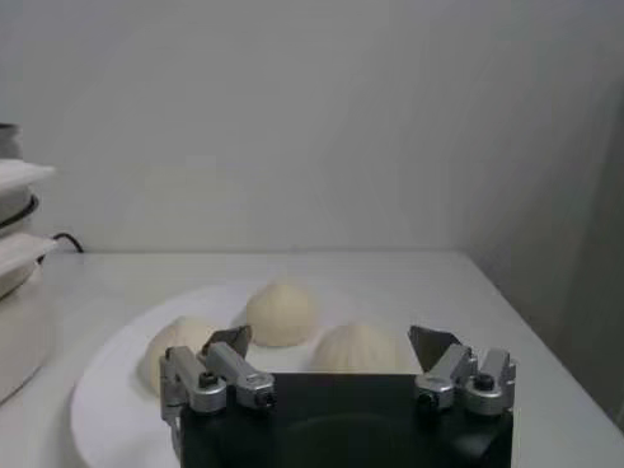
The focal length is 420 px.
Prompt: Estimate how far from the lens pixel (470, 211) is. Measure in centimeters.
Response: 62.6 cm.

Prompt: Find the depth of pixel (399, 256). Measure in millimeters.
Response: 633 mm.

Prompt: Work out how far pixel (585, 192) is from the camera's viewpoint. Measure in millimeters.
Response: 609 mm.

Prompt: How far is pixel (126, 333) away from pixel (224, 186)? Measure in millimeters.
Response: 292 mm.

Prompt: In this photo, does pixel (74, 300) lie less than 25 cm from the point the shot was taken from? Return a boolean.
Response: False

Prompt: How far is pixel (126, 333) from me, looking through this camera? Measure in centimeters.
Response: 39.5 cm.

